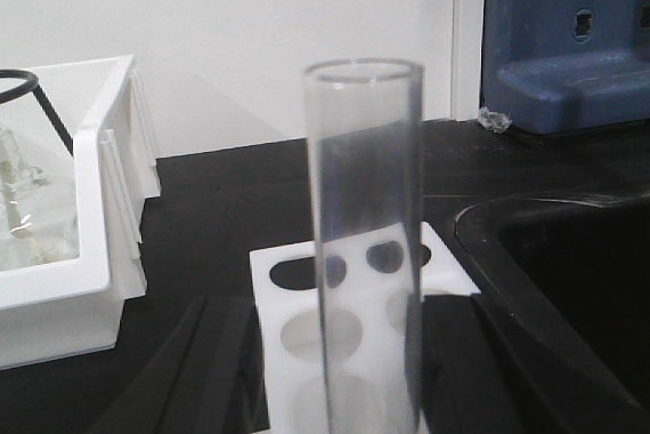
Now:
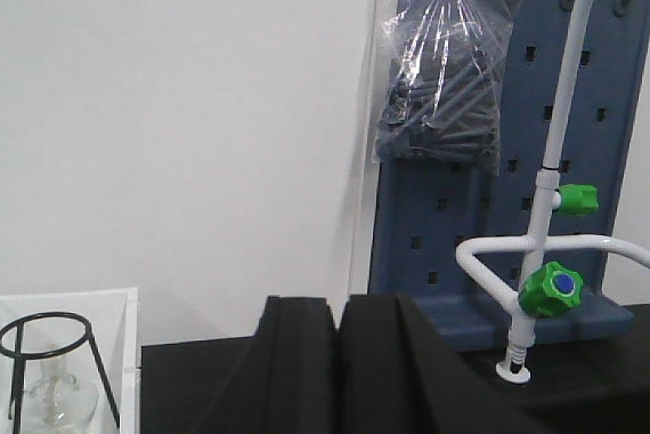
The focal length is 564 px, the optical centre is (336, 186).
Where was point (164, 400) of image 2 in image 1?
[196, 209]
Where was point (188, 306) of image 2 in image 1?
[224, 98]
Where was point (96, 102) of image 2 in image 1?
out of view
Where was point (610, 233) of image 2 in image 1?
out of view
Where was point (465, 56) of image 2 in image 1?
out of view
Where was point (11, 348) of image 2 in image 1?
out of view
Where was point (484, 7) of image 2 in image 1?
out of view
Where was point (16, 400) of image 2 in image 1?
out of view
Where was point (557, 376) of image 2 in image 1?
out of view
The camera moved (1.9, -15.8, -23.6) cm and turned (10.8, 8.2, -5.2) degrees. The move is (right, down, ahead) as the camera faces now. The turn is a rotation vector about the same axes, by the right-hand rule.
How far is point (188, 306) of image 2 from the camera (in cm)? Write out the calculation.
Match in image 1: (224, 98)
Lens distortion: small
Corrected for the turn = (224, 98) rotated by (-10.8, -8.2, 5.2) degrees = (143, 190)
Shift in y = 190 - 306 = -116 px
Pixels from centre = 190 - 186 = 4 px
Depth = (focal length · move down - pixels from centre · move ahead) / shift = (564 · (-15.8) - 4 · (-23.6)) / (-116) = (-8911.2 - (-94.4)) / (-116) = -8816.8 / (-116) = 76.0 cm
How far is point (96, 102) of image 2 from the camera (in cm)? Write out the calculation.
Match in image 1: out of view, so can't triangulate
Depth by eye ≈ 66.3 cm
